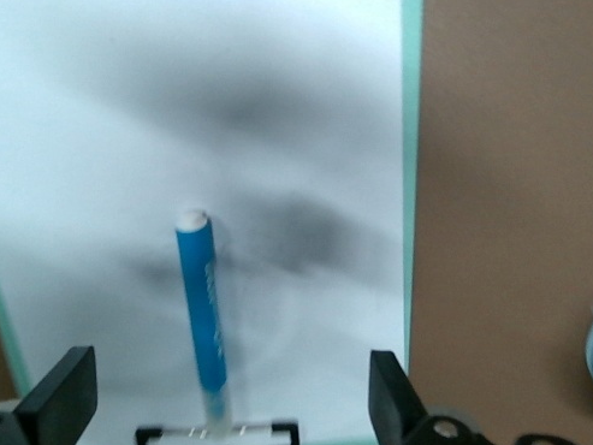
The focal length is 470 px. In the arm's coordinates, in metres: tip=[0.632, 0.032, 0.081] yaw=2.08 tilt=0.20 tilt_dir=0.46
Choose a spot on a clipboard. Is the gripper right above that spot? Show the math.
Clipboard: at (277, 46)
Going straight down, the gripper lands at: (246, 262)
Error right in the image ≈ 0.016 m
Error up in the image ≈ 0.106 m
Image right, in the arm's axes = (cos(yaw), sin(yaw)) = (cos(2.08), sin(2.08)) = (-0.487, 0.873)
Image up, in the arm's axes = (-sin(yaw), cos(yaw)) = (-0.873, -0.487)
Move = error right · image right + error up · image up = 0.016 · (-0.487, 0.873) + 0.106 · (-0.873, -0.487) = (-0.100, -0.038) m
Goal = tip + move = (0.632, 0.032) + (-0.100, -0.038) = (0.532, -0.006) m
Length of the move = √((-0.100)² + (-0.038)²) = 0.107 m
Lined up (within 0.02 m)? 0.107 ≥ 0.02, so no
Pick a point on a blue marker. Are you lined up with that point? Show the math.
Blue marker: at (202, 310)
Going straight down, the gripper lands at: (246, 262)
Error right in the image ≈ -0.021 m
Error up in the image ≈ -0.019 m
Image right, in the arm's axes = (cos(yaw), sin(yaw)) = (cos(2.08), sin(2.08)) = (-0.487, 0.873)
Image up, in the arm's axes = (-sin(yaw), cos(yaw)) = (-0.873, -0.487)
Move = error right · image right + error up · image up = -0.021 · (-0.487, 0.873) + (-0.019) · (-0.873, -0.487) = (0.027, -0.009) m
Goal = tip + move = (0.632, 0.032) + (0.027, -0.009) = (0.659, 0.023) m
Length of the move = √(0.027² + (-0.009)²) = 0.028 m
Lined up (within 0.02 m)? 0.028 ≥ 0.02, so no
